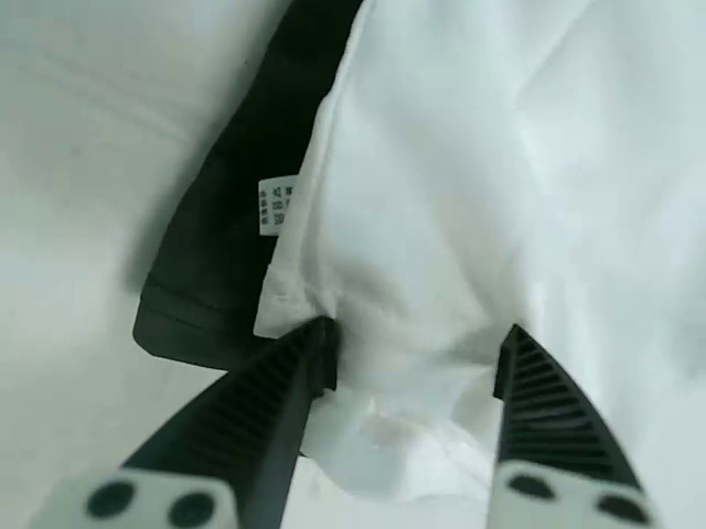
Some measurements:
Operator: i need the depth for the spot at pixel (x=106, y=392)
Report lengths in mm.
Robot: about 155 millimeters
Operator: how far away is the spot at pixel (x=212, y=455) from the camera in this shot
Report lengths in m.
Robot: about 0.09 meters
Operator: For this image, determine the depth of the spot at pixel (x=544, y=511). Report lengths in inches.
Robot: about 3 inches
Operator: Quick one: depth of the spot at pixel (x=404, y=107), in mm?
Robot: about 137 millimeters
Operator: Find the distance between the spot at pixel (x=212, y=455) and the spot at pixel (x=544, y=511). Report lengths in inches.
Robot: about 2 inches
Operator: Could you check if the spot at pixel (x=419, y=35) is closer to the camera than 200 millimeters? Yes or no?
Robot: yes
